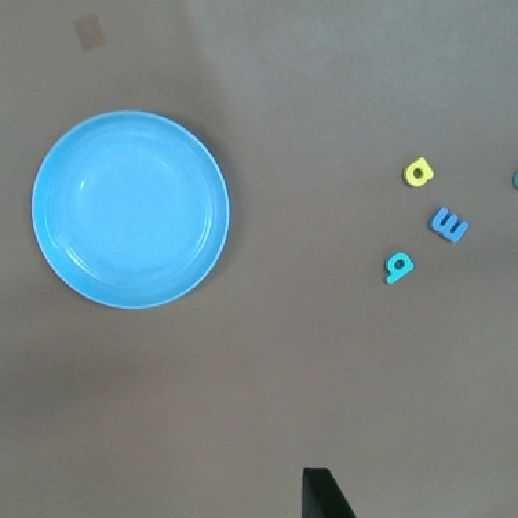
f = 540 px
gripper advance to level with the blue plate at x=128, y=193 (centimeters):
39
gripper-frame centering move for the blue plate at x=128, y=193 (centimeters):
left by 4, up by 12
